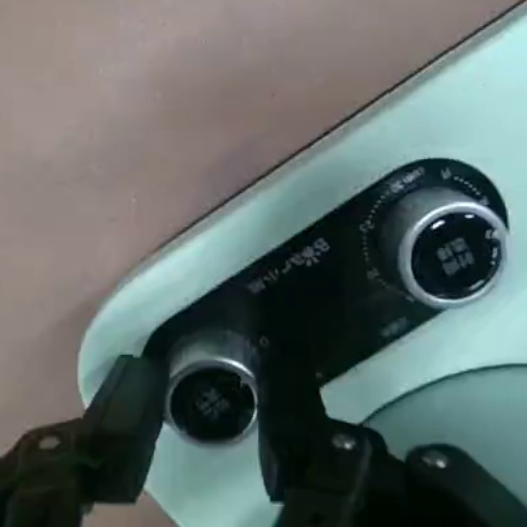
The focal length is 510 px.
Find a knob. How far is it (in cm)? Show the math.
Position in the image: (444, 240)
Edge pixels: (382, 218), (497, 275)
Size in pixels = √((497 - 382)² + (275 - 218)²) = 128 px
Physical size ≈ 3.6 cm
Depth = focal length × physical size / size in pixels = 510 × 3.6 / 128 = 14.3 cm
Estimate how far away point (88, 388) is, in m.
0.173
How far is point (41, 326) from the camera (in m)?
0.226
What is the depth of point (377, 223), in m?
0.159
